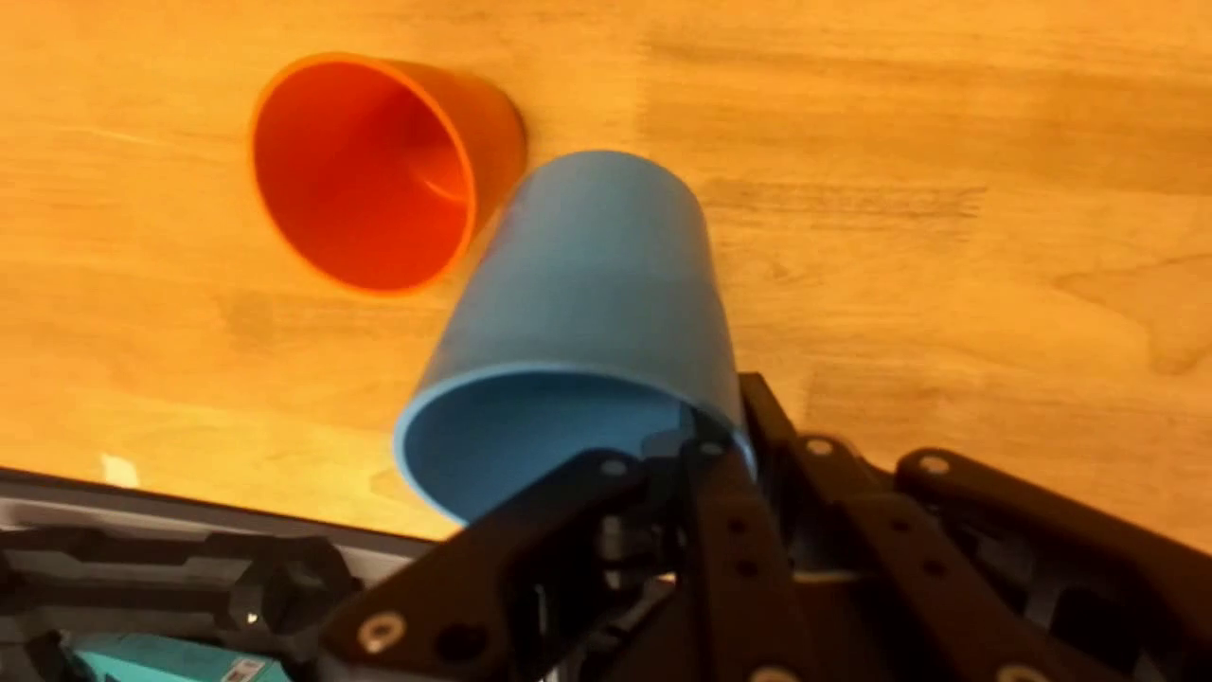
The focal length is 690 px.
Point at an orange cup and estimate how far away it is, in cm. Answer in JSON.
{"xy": [389, 140], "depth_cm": 28.7}
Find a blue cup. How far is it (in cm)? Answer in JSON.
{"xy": [582, 353], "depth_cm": 12.4}
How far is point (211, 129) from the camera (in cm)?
31.8
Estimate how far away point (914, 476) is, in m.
0.119
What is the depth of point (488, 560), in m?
0.096
